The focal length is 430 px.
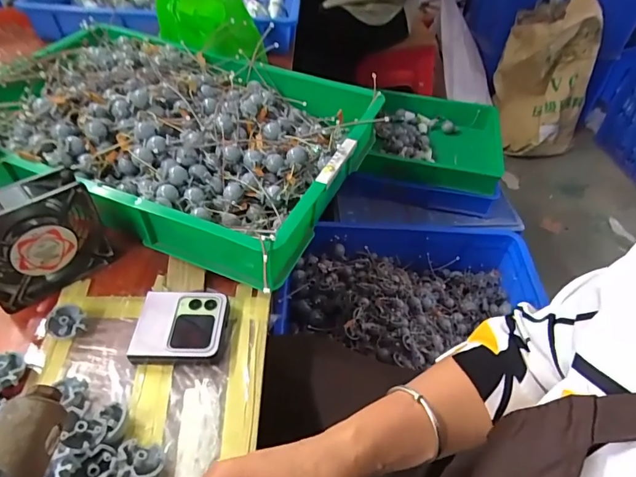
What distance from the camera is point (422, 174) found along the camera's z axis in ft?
4.018

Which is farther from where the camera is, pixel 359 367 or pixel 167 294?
pixel 359 367

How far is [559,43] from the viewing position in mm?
2363

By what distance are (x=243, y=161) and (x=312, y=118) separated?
18.4 cm

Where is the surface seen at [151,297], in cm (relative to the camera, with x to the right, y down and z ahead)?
(-18.0, 6.4, 46.7)

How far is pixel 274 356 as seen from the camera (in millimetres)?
494

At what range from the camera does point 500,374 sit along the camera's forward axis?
1.138 feet

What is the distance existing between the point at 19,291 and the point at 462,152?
1428 millimetres

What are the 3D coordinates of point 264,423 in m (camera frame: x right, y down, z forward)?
(-0.053, 0.183, 0.427)

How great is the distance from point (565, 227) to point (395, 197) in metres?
0.976

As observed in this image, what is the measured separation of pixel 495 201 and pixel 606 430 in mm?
1146

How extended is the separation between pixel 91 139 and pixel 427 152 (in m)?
1.031

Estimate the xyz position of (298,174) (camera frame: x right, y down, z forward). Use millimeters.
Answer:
(-26, -85, 576)

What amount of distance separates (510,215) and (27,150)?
3.884 feet

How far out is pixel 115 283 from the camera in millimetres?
508

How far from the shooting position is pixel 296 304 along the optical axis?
1.046 metres

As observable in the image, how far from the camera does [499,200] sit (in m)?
1.263

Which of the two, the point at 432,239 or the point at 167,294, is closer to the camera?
the point at 167,294

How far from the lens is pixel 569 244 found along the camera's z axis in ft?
5.709

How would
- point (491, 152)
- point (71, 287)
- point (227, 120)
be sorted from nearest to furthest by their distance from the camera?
point (71, 287)
point (227, 120)
point (491, 152)

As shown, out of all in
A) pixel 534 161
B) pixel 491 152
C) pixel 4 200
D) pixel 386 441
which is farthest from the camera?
pixel 534 161

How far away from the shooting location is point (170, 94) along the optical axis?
656 mm
